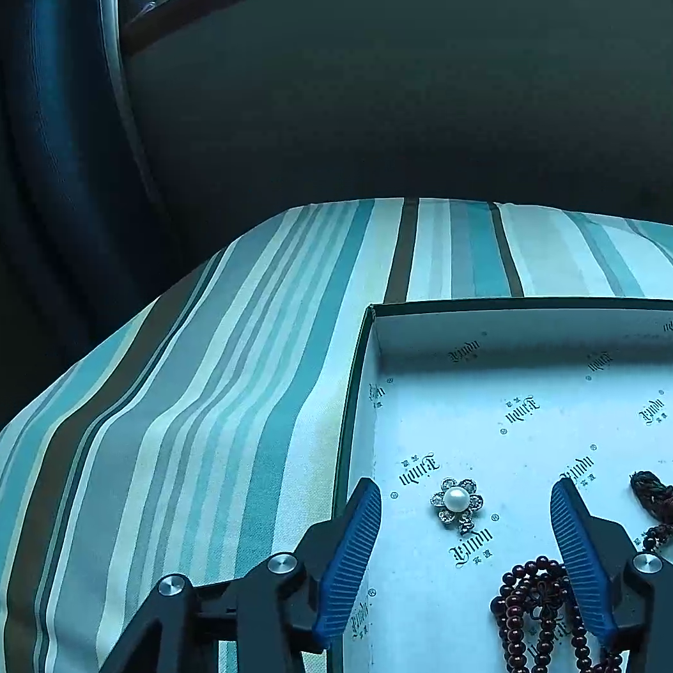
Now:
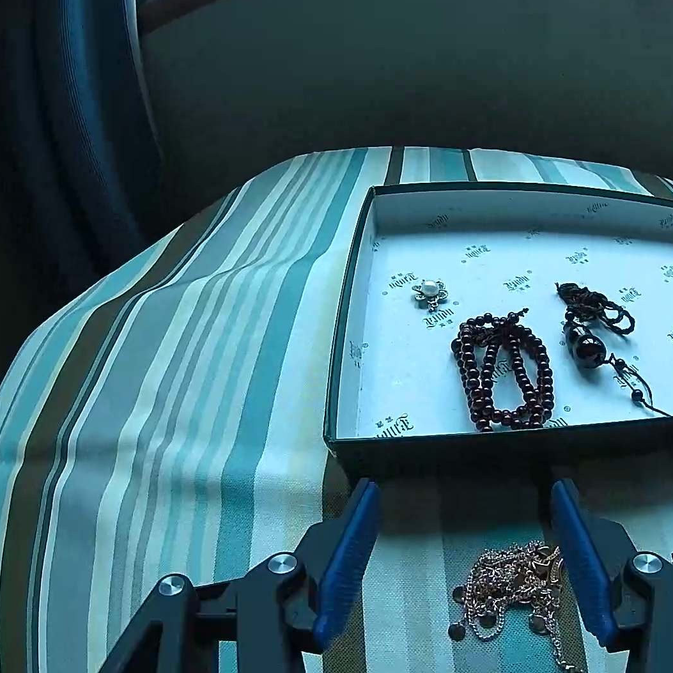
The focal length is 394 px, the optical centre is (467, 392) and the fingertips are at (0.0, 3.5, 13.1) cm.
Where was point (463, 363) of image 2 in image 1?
[508, 637]
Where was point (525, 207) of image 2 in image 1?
[585, 328]
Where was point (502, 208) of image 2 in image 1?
[553, 329]
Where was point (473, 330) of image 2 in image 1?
[522, 585]
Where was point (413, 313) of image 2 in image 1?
[436, 536]
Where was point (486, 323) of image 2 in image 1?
[540, 570]
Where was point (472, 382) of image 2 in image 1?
[520, 670]
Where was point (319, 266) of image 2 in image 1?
[306, 412]
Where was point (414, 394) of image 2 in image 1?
out of view
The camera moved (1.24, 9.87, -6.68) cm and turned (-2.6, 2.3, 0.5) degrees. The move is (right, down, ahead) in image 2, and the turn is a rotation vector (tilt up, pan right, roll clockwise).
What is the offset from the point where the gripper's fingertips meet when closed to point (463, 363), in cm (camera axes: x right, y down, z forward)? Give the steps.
Same point in image 1: (508, 637)
Lens distortion: too large to triangulate
Depth by eye: about 19.6 cm
Right of the camera = (x - centre x) * depth / focal length = (463 - 467) * 19.6 / 394 = -0.2 cm
Down from the camera = (y - centre y) * depth / focal length = (363 - 392) * 19.6 / 394 = -1.4 cm
From the fingertips = (right, down, depth) - fingertips = (-0.2, -1.4, 19.6) - (0.0, 3.5, 13.1) = (-0.2, -4.9, 6.5) cm
Between the fingers? no
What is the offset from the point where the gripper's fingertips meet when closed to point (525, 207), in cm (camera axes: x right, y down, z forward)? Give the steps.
Same point in image 1: (585, 328)
Lens distortion: too large to triangulate
Depth by eye: about 27.9 cm
Right of the camera: about 4.5 cm
Down from the camera: about -14.4 cm
From the fingertips = (right, down, depth) - fingertips = (4.5, -14.4, 27.9) - (0.0, 3.5, 13.1) = (4.5, -17.9, 14.8) cm
Between the fingers? no
